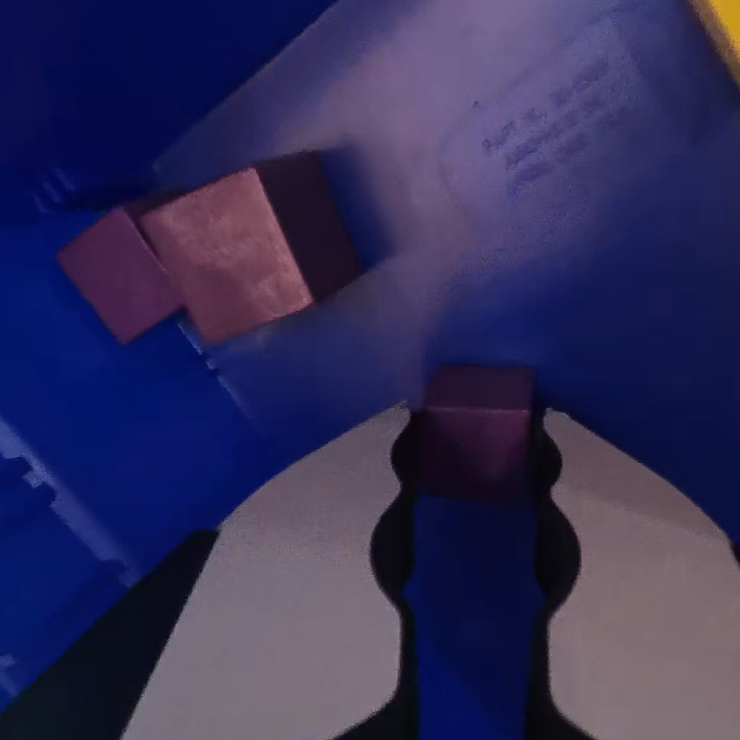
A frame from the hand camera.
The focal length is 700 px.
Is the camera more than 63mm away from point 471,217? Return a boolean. True
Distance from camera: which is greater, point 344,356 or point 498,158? Point 344,356
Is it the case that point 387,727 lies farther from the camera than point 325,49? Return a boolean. False
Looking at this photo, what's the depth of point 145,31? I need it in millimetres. Around 113mm
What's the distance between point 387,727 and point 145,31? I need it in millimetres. Around 99mm
